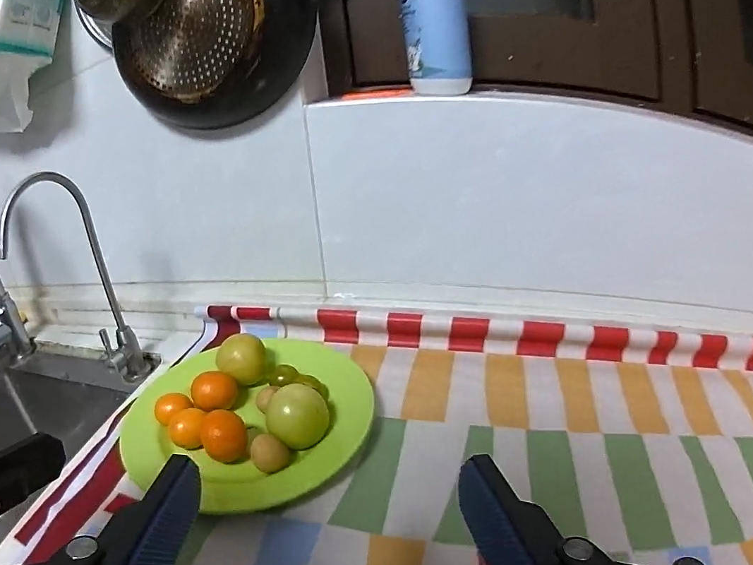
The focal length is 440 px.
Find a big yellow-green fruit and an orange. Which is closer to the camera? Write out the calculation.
Big yellow-green fruit: at (243, 357), depth ~ 38.4 cm
Orange: at (223, 430), depth ~ 30.8 cm
Compare the depths: 30.8 < 38.4
Closer: orange
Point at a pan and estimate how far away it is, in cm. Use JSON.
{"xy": [226, 42], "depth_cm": 30.6}
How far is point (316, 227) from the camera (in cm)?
43.0
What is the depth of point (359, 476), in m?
0.30
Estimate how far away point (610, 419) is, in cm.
31.1
